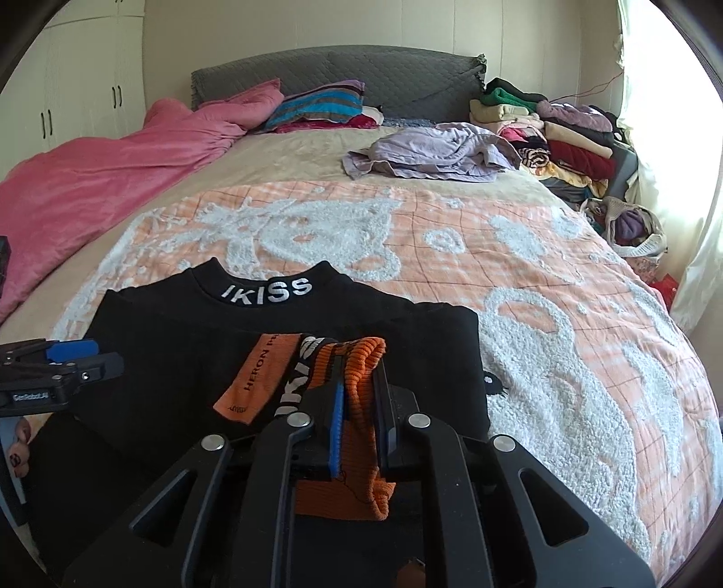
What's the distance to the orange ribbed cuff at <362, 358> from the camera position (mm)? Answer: 113 mm
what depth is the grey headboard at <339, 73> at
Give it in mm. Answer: 1406 mm
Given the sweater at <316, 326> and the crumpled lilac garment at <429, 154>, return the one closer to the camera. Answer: The sweater
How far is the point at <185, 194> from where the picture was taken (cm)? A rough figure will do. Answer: 58 cm
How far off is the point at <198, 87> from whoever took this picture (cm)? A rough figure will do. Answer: 140 cm
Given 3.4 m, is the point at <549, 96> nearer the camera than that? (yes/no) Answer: Yes
